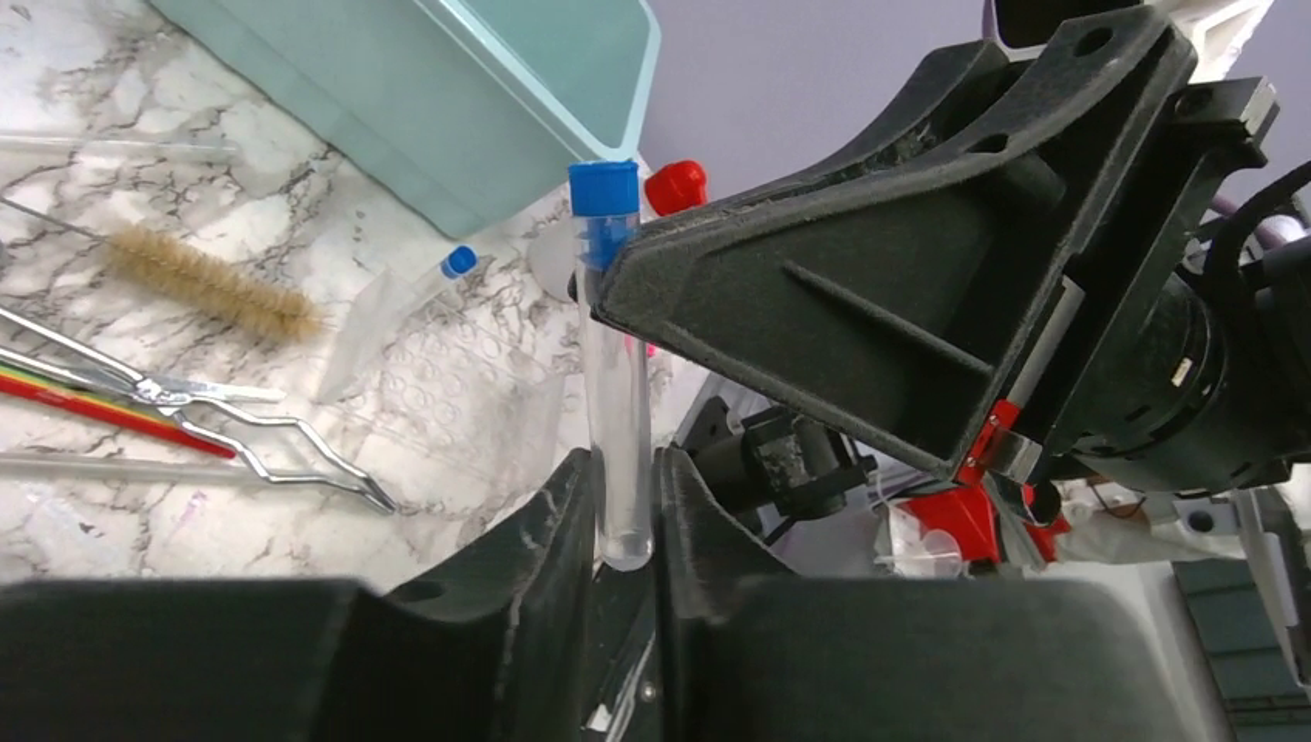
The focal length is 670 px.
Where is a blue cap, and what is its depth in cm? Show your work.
Position in the image: (603, 181)
Edge pixels: (571, 188), (637, 188)
Apparent size = 637 − 571 = 66 px
Real size ≈ 1.2 cm
Depth = focal length × real size / apparent size = 670 × 1.2 / 66 = 12.2 cm
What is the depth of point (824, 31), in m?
0.635
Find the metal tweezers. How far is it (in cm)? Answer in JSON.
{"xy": [116, 379], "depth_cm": 28.0}
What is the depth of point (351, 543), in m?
0.334
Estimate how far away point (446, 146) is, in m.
0.389
